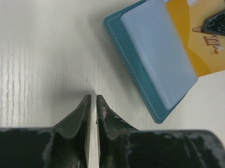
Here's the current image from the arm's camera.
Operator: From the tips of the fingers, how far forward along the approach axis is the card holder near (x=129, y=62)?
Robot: about 0.016 m
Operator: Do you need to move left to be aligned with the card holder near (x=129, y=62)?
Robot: no
